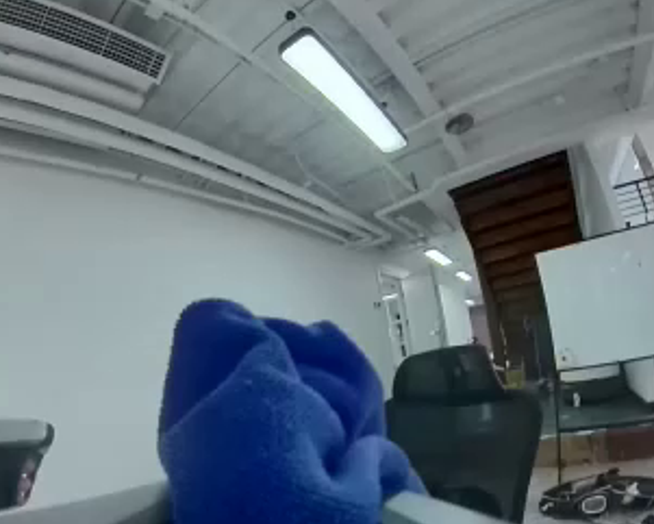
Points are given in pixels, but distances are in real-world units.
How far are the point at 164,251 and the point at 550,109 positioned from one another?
3.30 meters

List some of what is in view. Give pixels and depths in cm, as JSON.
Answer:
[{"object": "fluffy blue cloth", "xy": [266, 481], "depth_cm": 5.8}]

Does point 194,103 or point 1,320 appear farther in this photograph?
point 194,103

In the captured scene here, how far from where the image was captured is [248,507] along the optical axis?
0.184ft

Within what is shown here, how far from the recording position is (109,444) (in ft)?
4.62

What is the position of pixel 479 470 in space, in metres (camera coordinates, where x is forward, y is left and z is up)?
(0.809, -0.458, -0.579)

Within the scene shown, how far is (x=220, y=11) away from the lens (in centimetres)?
148.3

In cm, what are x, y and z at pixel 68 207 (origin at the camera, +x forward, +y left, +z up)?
(166.5, 154.6, 38.6)

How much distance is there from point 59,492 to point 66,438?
297mm

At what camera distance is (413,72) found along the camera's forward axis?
1.94m

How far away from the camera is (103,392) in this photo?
4.892 ft

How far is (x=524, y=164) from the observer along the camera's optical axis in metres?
3.20

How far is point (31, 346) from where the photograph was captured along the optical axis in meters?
1.27

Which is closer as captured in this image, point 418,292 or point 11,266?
point 11,266

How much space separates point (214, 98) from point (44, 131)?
3.549 ft

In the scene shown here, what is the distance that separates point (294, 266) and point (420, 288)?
8.147ft

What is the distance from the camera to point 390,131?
218.5 cm

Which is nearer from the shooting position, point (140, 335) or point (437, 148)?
point (140, 335)
